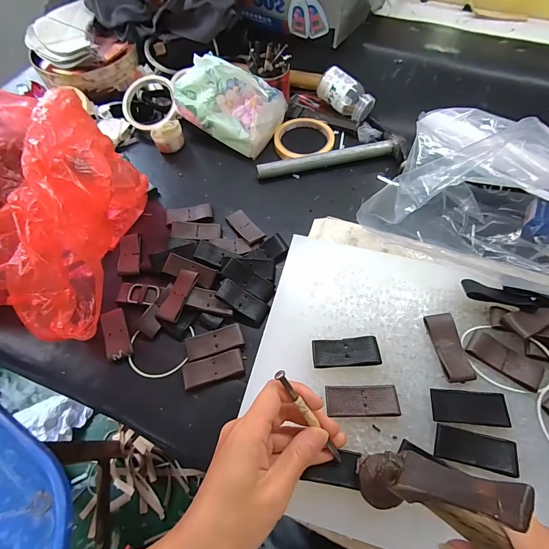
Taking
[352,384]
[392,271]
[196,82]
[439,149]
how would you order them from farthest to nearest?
[196,82] > [439,149] > [392,271] > [352,384]

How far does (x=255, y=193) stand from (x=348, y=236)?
159 millimetres

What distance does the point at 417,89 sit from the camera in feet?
1.673

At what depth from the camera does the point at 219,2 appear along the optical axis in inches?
18.82

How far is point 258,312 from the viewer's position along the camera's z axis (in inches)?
14.60

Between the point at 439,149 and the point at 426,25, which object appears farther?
the point at 426,25

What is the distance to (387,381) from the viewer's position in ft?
0.963

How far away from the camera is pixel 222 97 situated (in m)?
0.462

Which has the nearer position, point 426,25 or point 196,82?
point 196,82

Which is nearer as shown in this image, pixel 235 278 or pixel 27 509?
pixel 235 278

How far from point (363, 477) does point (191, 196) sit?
1.298ft

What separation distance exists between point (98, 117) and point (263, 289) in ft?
1.370

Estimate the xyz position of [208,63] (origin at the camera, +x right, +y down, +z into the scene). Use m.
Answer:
(-0.093, -0.298, 0.458)

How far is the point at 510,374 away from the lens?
28.9 centimetres

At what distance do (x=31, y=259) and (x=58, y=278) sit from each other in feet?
0.089

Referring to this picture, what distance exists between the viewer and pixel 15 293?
30.2 centimetres

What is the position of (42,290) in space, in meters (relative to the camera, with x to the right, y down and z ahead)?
(-0.220, 0.015, 0.306)

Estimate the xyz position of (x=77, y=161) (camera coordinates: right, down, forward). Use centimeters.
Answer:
(-17.6, -10.0, 28.9)

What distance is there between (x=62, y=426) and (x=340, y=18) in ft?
3.816

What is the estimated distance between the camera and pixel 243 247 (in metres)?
0.415

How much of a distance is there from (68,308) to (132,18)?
1.758 ft

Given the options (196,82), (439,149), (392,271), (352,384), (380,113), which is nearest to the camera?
(352,384)

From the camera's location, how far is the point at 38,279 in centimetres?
30.1
